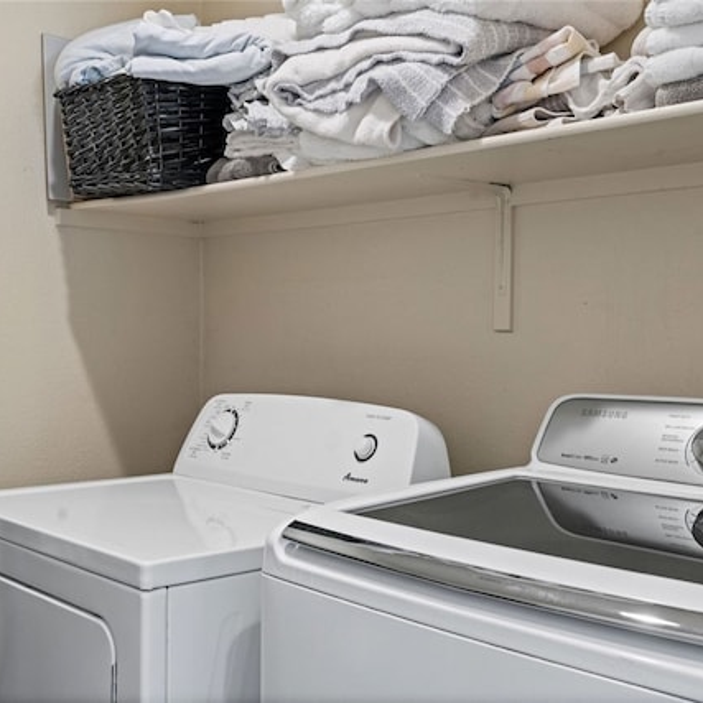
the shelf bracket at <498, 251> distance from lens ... 2.94 metres
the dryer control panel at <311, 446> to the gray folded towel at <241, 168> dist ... 0.58 metres
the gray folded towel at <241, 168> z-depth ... 2.95 metres
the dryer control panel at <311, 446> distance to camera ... 2.96 metres
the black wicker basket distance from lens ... 2.99 metres
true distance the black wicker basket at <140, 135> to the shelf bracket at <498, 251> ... 0.77 metres
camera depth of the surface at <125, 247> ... 3.48 metres
